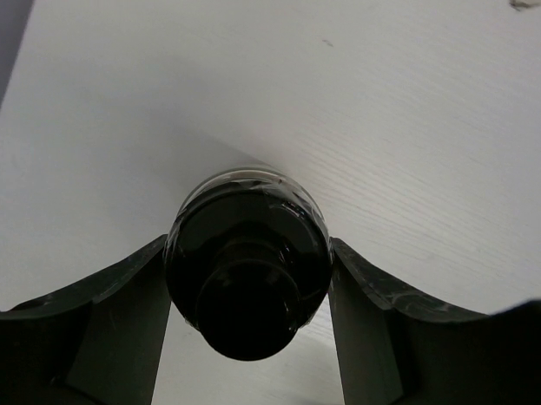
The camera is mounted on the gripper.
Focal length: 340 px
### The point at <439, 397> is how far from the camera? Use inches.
2.3 in

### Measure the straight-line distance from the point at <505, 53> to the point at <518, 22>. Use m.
0.018 m

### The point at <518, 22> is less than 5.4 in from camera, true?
No

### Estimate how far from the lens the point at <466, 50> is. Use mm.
207 mm

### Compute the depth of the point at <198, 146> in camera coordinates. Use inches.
8.5 in

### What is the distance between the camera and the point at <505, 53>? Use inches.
8.2 in

